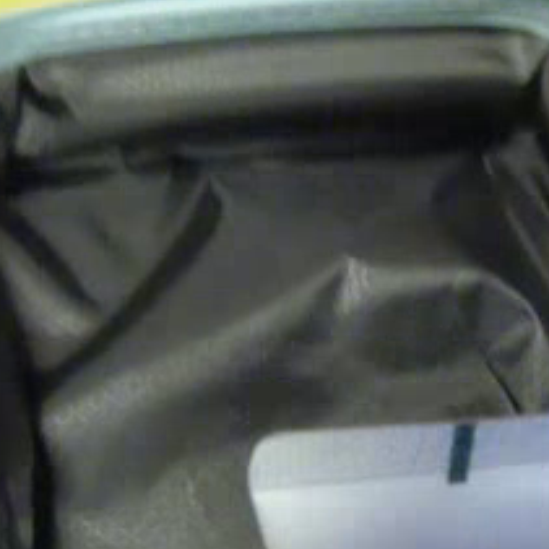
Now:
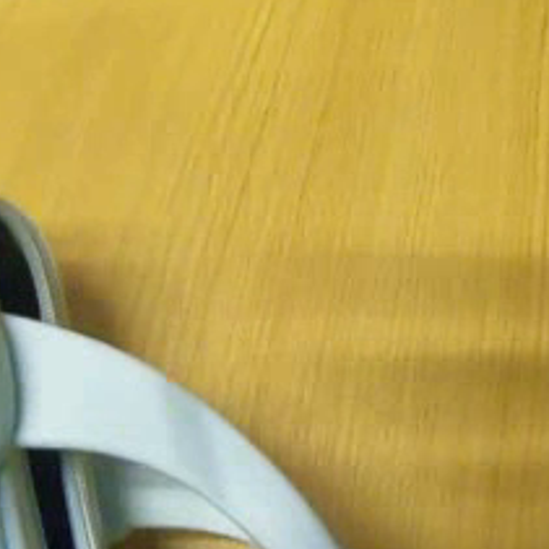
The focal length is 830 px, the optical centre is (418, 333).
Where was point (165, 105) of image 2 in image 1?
hidden
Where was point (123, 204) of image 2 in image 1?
hidden
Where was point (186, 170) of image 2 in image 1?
out of view
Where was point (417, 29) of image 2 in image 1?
out of view
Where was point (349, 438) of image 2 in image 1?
out of view
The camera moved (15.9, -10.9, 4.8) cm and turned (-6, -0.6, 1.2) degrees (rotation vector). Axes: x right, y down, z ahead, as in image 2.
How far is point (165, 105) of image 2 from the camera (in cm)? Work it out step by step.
In image 1: hidden, so can't triangulate
Depth by eye ≈ 31.9 cm
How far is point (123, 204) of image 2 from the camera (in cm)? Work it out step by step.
In image 1: hidden, so can't triangulate
Depth by eye ≈ 29.6 cm
